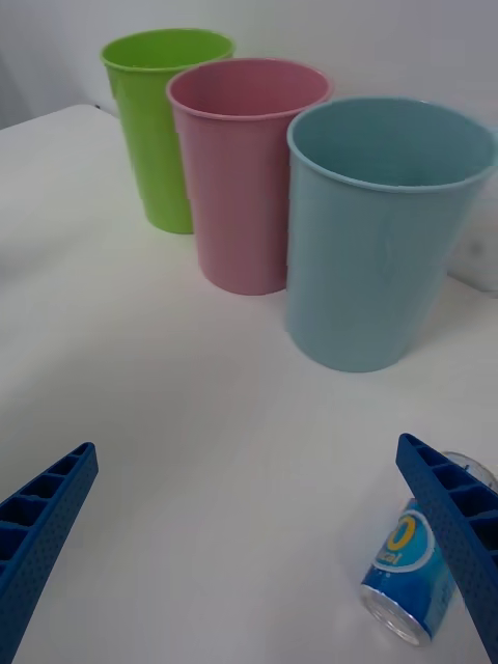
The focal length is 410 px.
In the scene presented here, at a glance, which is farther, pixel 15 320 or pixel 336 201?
pixel 15 320

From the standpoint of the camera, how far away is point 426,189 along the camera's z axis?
0.891 feet

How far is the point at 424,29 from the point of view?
418 mm

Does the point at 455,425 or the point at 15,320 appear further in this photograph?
the point at 15,320

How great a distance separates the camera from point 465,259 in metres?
0.522

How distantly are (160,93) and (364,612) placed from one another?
1.784ft

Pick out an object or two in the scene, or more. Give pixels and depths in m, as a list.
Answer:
- small blue-and-white can (408, 571): 0.278 m

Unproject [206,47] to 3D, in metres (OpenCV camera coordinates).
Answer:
(-0.051, -0.393, 0.549)

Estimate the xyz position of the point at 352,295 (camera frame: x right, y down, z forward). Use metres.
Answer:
(0.096, -0.036, 0.364)

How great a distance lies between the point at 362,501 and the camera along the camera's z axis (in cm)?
35.6

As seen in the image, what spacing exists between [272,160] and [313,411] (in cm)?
25.1

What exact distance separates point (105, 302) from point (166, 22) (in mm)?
482

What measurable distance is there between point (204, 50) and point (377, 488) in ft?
1.925

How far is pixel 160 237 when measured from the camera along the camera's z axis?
61.1 centimetres

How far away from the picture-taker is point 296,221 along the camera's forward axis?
36.8 centimetres

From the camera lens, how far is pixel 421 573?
0.905 feet

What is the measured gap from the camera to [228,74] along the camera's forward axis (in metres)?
0.461

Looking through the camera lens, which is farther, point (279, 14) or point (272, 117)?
point (279, 14)
